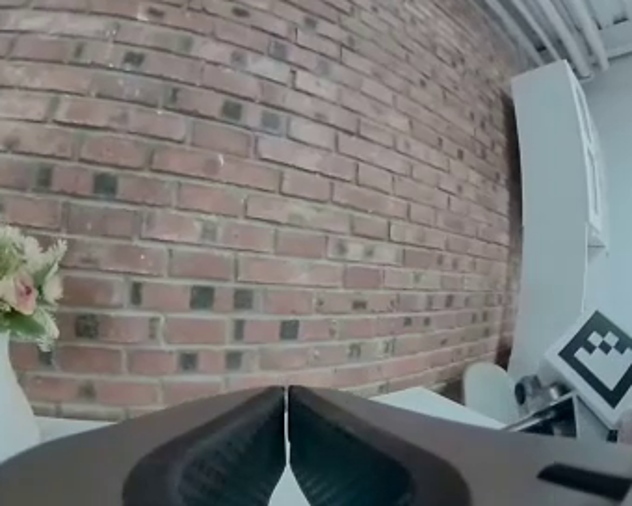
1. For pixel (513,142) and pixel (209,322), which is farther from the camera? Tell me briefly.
pixel (513,142)
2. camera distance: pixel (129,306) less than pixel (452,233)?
Yes
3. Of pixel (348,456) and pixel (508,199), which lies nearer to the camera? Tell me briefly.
Should be pixel (348,456).
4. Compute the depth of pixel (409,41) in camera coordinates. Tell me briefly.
It's about 78.1 centimetres away.
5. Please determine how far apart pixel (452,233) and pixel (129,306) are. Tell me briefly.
Looks like 89.5 centimetres.
